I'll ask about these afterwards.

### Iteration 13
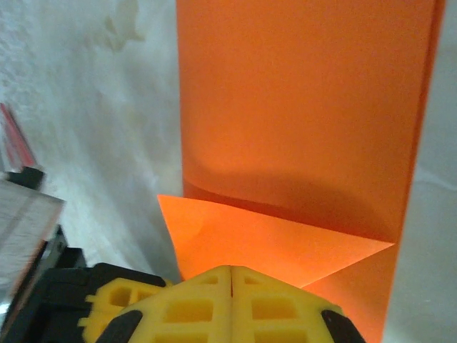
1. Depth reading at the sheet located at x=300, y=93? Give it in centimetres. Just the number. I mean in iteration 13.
9.2
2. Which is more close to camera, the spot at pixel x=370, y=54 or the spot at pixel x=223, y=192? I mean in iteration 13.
spot at pixel x=370, y=54

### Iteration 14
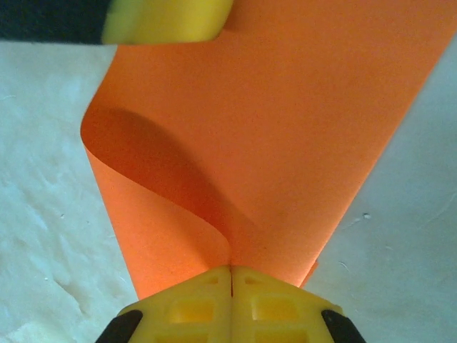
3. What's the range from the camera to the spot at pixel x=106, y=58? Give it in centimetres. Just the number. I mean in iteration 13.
17.8
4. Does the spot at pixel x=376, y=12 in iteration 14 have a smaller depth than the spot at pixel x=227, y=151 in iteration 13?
yes
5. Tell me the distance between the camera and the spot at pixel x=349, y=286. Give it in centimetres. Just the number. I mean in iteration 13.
9.3
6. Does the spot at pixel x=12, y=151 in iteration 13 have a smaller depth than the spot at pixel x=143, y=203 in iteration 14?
no
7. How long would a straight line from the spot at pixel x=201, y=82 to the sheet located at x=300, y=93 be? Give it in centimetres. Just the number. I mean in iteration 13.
4.9
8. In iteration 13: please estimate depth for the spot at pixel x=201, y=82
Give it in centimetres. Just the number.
12.3
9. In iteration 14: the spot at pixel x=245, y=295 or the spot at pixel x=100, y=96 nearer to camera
spot at pixel x=245, y=295
